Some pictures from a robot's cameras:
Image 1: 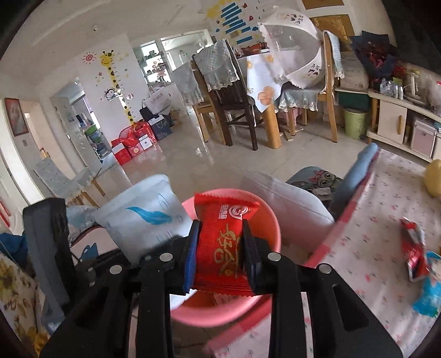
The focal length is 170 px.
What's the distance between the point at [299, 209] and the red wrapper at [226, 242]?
0.234 m
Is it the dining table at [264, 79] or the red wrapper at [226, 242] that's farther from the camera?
The dining table
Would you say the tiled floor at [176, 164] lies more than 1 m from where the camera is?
Yes
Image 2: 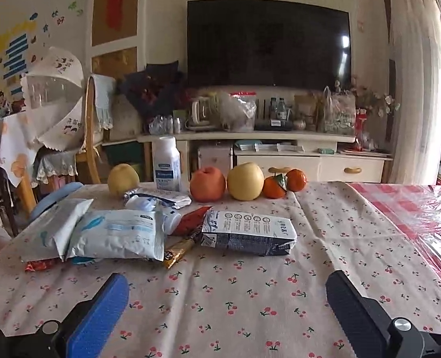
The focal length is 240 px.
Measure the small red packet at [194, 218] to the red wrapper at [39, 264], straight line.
0.255 m
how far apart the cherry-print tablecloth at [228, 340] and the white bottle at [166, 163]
0.375 m
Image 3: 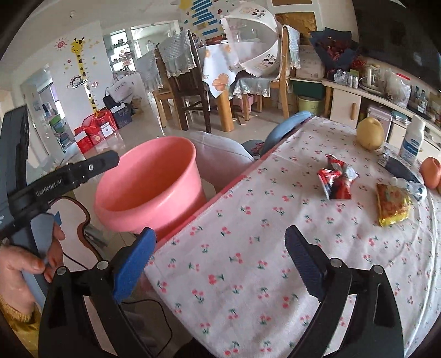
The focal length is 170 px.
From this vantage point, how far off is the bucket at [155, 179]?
0.378 m
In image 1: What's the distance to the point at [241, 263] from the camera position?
0.087 m
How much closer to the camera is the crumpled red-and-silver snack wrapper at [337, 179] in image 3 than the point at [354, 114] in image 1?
0.753 m
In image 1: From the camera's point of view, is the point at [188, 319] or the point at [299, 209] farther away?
The point at [299, 209]
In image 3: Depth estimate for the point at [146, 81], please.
1.380 m
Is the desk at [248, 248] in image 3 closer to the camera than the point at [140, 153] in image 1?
Yes
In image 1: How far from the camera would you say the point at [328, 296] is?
0.044 m
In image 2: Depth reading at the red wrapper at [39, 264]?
0.271 m
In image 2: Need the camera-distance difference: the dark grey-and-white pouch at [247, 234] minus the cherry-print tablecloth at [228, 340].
0.122 m
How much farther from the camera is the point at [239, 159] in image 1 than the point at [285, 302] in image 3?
1.253 m
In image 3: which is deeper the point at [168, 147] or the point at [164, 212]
The point at [168, 147]
